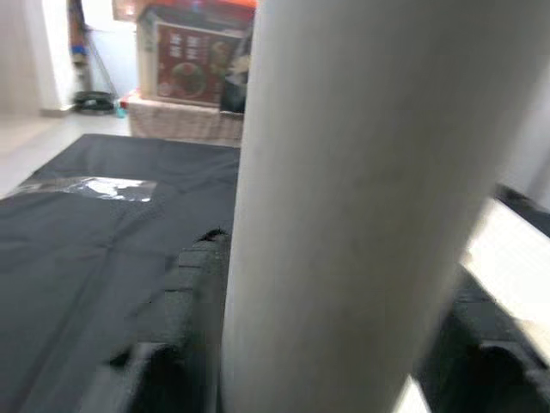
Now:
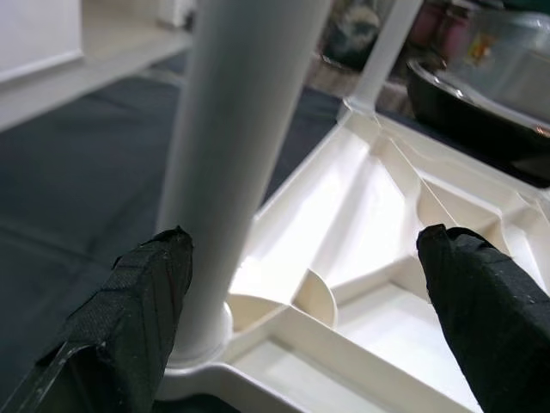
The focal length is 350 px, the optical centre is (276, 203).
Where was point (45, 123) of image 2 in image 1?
out of view
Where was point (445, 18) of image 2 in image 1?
hidden
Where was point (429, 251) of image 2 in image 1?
on the gripper
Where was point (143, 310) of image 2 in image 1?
on the gripper
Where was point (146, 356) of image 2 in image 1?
on the gripper
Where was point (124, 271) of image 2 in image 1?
on the gripper
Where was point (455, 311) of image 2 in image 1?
on the gripper
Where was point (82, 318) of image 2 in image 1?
on the gripper
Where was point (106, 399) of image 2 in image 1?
on the gripper
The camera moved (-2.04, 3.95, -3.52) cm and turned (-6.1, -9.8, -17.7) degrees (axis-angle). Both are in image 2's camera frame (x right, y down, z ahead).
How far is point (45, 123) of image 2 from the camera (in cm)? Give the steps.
Match in image 1: out of view, so can't triangulate
Depth ≈ 33.0 cm
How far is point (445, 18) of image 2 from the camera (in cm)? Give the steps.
Match in image 1: hidden, so can't triangulate
Depth ≈ 91.1 cm
